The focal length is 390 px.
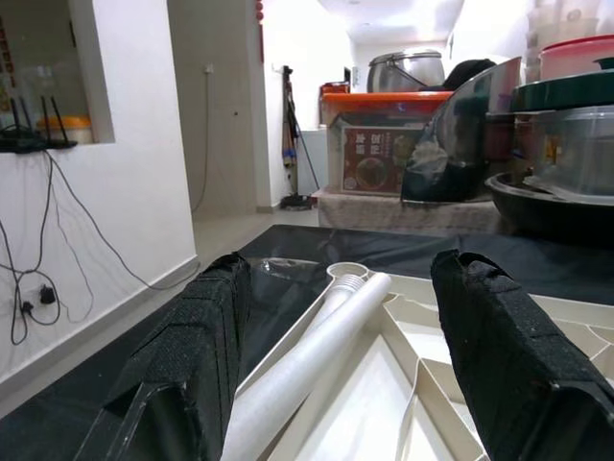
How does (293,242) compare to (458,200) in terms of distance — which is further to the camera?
(458,200)

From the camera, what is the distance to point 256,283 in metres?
0.543

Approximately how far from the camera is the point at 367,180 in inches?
42.50

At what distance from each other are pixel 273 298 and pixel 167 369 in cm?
44.5

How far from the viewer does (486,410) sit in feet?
0.256

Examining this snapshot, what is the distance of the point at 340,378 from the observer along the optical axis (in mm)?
327

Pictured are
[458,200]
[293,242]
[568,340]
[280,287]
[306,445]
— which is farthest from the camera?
[458,200]

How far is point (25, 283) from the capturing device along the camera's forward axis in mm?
1301

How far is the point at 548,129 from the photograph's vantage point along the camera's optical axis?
0.736 meters

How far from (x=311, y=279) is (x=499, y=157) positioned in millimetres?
729

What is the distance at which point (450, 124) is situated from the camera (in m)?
0.980

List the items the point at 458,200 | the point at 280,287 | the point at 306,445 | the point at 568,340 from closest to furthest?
the point at 568,340 → the point at 306,445 → the point at 280,287 → the point at 458,200

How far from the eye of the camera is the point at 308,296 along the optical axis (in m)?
0.502

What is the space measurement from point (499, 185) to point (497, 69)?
0.363m

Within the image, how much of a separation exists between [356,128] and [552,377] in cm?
103.6

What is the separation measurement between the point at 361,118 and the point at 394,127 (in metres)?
0.094

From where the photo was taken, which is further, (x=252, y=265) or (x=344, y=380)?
(x=252, y=265)

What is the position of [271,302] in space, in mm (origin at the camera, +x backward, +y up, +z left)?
(-491, -94, 47)

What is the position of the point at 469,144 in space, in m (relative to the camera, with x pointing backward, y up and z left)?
(-1.002, 0.214, -0.411)

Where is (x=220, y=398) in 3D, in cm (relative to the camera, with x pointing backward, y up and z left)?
(-7.6, -3.3, 1.7)

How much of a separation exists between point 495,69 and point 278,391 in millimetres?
978

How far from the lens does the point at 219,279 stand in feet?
0.291

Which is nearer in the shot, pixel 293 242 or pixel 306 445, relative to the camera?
pixel 306 445
